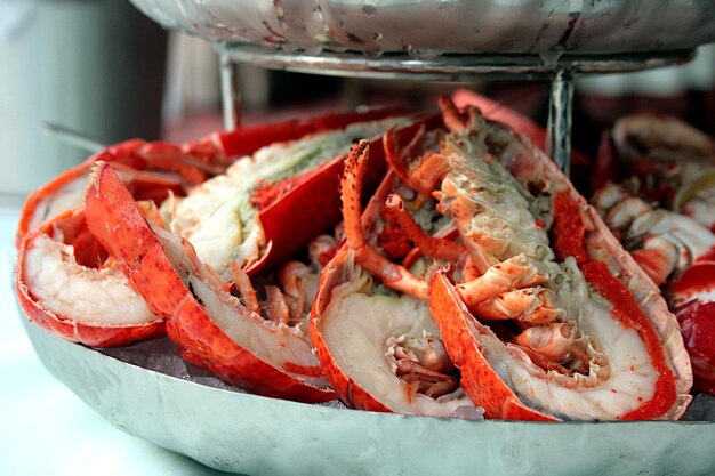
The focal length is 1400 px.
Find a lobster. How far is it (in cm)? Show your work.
Position in the image: (511, 281)
Endpoints: (353, 158), (682, 411)
Size in pixels = √((682 - 353)² + (411 - 158)²) = 415 px
Real size ≈ 20.3 cm
Depth = focal length · real size / size in pixels = 1400 · 20.3 / 415 = 68.5 cm
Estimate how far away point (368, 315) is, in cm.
68.4
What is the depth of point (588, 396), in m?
0.63
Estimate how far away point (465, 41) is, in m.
0.65
